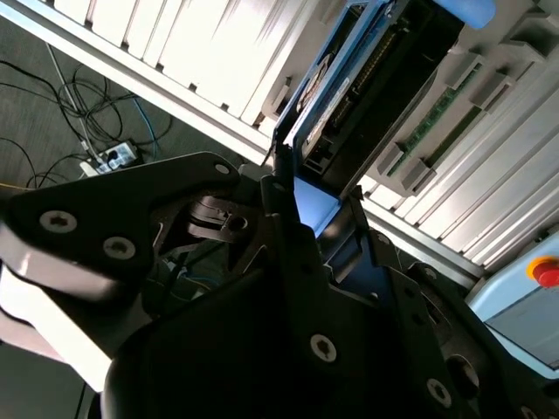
Depth of the spot at pixel column 541, row 320 from the viewer? Round it. Write numbers in words.

forty-six centimetres

The spot at pixel column 381, row 58: more than 7.8 centimetres from the lens or not? (Y/N)

Y

Give me the depth of the spot at pixel column 28, row 100. Round it. Write numbers in words.

one hundred twenty-three centimetres

camera to the spot at pixel column 209, row 201 distance pls
Round it. Write numbers in words.

ten centimetres

Distance from the spot at pixel column 229, row 296 to the spot at pixel column 541, row 320? Round it. Write numbers in words.

fifty-five centimetres

